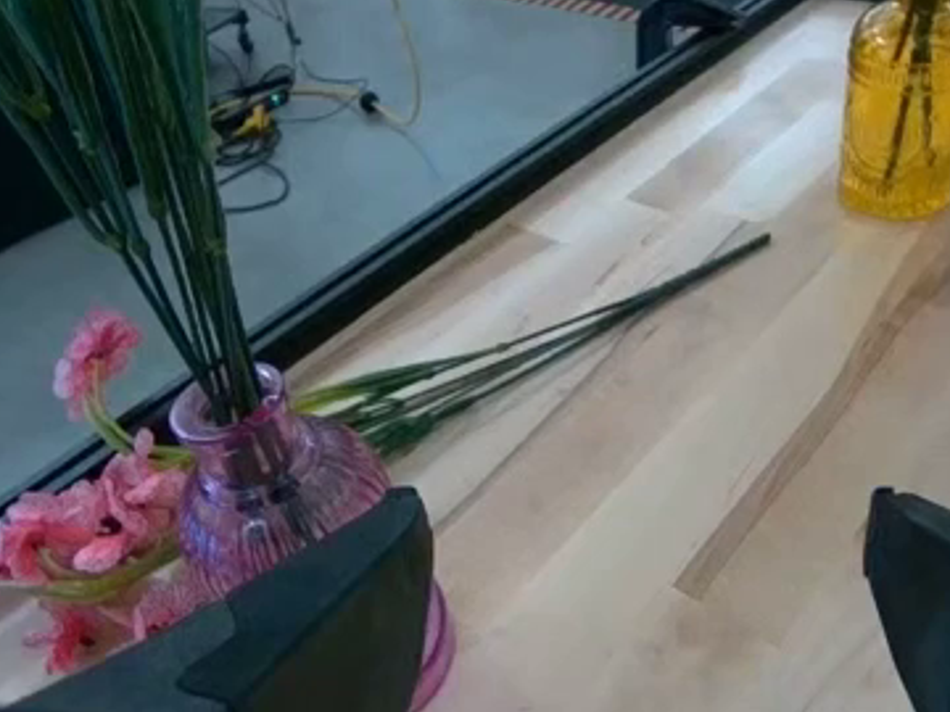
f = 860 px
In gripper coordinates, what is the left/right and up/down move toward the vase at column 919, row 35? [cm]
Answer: 15.4cm to the right, 7.0cm up.
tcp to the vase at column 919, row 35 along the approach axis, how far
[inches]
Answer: 13.6in.
